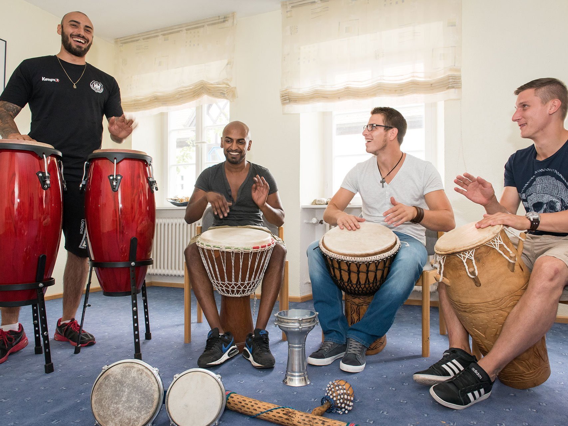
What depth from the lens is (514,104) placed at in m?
3.15

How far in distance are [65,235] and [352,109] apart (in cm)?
244

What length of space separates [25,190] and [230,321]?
1.17 m

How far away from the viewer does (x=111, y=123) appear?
247cm

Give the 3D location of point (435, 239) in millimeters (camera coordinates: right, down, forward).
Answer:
(916, 160, 2523)

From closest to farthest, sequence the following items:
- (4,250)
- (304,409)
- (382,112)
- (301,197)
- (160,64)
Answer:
(304,409), (4,250), (382,112), (301,197), (160,64)

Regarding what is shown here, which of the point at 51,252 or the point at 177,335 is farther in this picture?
the point at 177,335

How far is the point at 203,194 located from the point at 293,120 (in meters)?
1.62

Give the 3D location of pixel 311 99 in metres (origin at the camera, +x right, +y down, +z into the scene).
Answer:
(0.25, -1.02, 3.74)

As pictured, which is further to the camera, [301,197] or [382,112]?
[301,197]

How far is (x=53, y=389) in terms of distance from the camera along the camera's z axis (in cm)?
174

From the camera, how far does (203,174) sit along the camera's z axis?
2.63 metres

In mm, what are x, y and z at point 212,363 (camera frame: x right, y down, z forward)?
(-342, 720, 1993)

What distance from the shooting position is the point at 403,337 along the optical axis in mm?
2545

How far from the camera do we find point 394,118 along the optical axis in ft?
7.88

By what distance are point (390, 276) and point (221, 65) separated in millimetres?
3069

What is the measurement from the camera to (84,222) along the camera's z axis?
7.91ft

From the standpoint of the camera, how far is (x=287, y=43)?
152 inches

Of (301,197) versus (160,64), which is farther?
(160,64)

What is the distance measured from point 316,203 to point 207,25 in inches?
85.9

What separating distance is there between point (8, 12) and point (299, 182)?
301 centimetres

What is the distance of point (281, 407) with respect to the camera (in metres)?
1.41

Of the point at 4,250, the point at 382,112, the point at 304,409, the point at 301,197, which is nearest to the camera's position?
the point at 304,409
